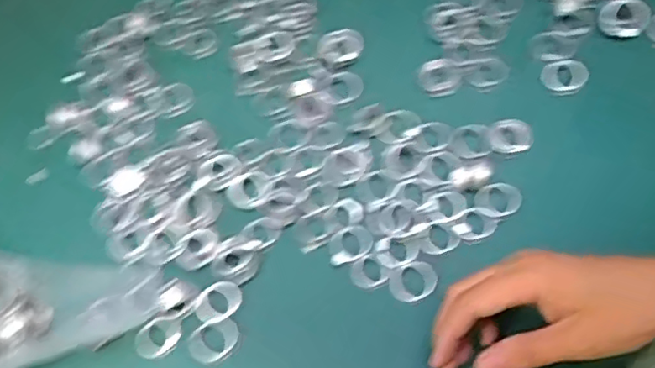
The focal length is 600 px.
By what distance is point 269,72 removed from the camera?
491 millimetres

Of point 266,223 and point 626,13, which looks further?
point 626,13

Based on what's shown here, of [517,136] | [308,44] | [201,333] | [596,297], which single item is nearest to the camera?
[596,297]

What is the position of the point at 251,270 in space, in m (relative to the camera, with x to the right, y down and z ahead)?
(-0.053, 0.060, 0.420)

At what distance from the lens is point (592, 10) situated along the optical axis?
489 millimetres

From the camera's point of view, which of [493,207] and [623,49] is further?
[623,49]

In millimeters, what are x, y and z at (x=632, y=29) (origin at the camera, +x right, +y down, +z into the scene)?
(239, -121, 473)

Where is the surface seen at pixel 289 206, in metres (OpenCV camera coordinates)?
(-0.027, 0.016, 0.433)

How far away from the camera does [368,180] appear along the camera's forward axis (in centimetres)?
44.0

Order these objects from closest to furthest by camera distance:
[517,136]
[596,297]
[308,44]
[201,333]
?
1. [596,297]
2. [201,333]
3. [517,136]
4. [308,44]

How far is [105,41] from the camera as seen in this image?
0.516 m

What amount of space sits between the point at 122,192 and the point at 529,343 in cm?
30.5

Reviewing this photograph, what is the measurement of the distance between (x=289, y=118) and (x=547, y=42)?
216 millimetres

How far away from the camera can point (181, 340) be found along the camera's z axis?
405 millimetres

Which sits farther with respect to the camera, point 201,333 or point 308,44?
point 308,44

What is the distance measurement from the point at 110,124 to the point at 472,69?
291mm

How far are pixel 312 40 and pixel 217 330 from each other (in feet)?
0.797

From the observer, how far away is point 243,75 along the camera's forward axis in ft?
1.608

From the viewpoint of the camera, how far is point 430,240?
0.417 m

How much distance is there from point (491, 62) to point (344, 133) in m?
0.132

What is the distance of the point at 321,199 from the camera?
438 millimetres

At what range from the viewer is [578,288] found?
30.6 centimetres

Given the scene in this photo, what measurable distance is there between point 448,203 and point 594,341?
15.0 centimetres
